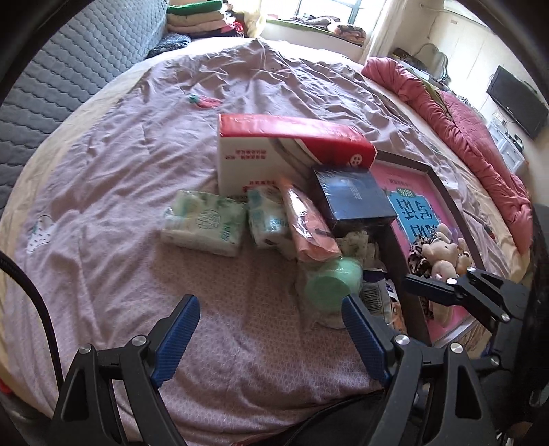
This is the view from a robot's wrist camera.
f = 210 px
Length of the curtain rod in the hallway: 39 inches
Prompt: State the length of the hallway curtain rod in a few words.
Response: 39 inches

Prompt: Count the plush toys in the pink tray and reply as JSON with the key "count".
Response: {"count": 1}

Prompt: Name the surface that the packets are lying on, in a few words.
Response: A bed with a pale lilac cover

Prompt: Can you tell if the spot at (x=123, y=179) is more than 40 centimetres away from the camera?
Response: No.

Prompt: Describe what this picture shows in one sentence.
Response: A black robotic gripper reaches over a bed where a red and white box, a dark box, several small packets and a pink tray holding a plush toy are laid out.

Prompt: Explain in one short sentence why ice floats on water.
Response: Ice floats because it is less dense than liquid water.

Prompt: What's the distance to the spot at (x=236, y=142) from the camera position?
Response: 17.9 centimetres.

Prompt: is the point at (x=308, y=226) more distant from the lens than the spot at (x=284, y=155)
Response: No.

Prompt: How much further away from here is the spot at (x=381, y=299) than the spot at (x=185, y=373)?
Response: 4.2 centimetres.

